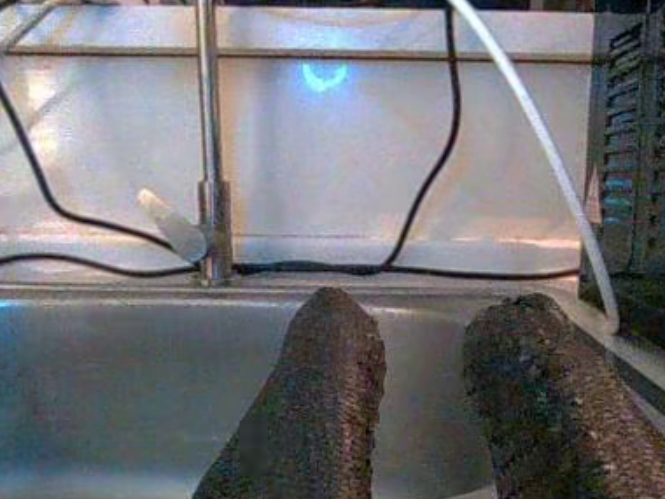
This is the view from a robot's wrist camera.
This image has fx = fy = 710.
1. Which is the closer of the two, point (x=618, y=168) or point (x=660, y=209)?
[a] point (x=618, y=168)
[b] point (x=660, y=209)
[b]
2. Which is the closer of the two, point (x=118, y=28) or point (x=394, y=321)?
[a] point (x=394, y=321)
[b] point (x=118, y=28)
[a]
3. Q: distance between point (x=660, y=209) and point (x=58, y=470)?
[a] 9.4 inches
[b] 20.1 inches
[b]
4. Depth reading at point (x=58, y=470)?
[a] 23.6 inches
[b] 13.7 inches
[a]
